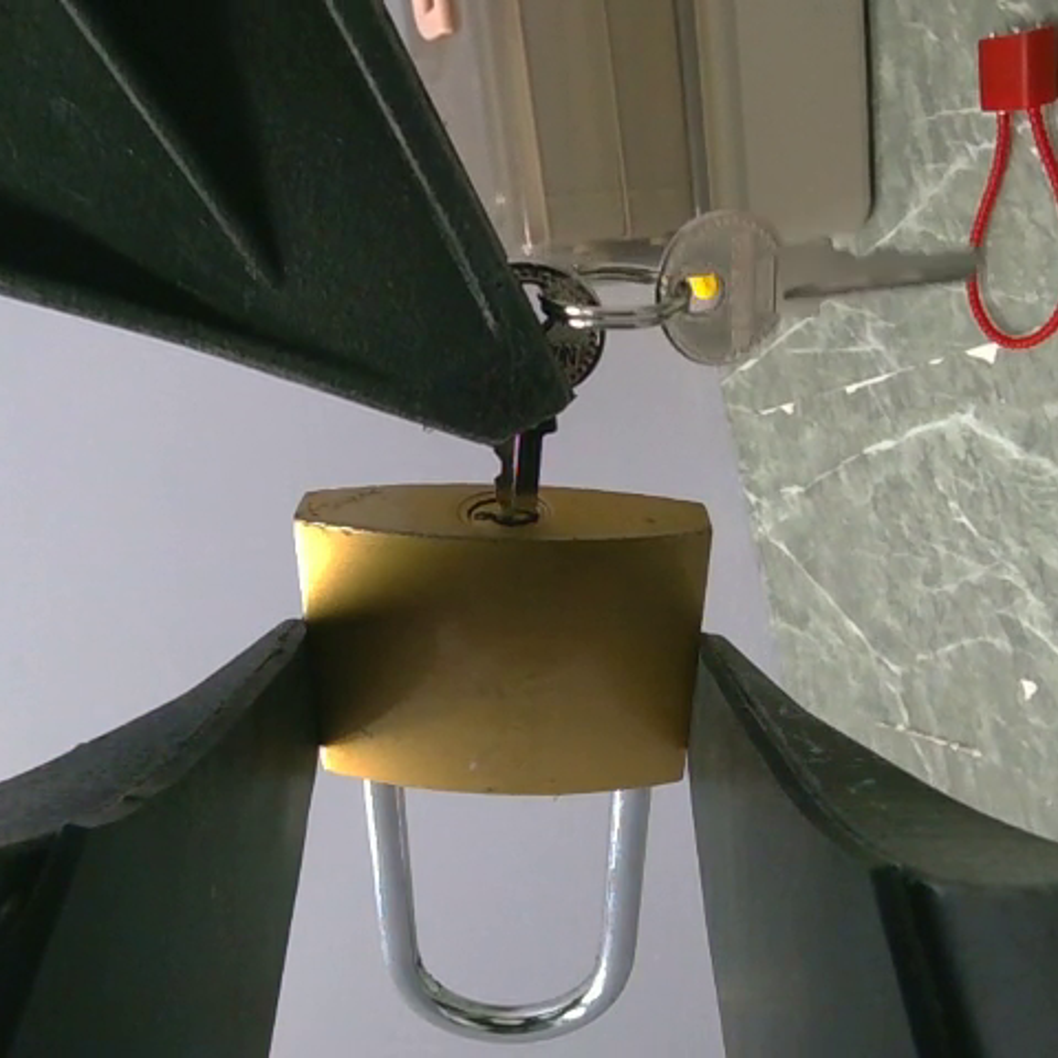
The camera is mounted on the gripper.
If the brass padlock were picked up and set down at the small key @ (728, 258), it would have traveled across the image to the right.
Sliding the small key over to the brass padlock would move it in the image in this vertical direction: down.
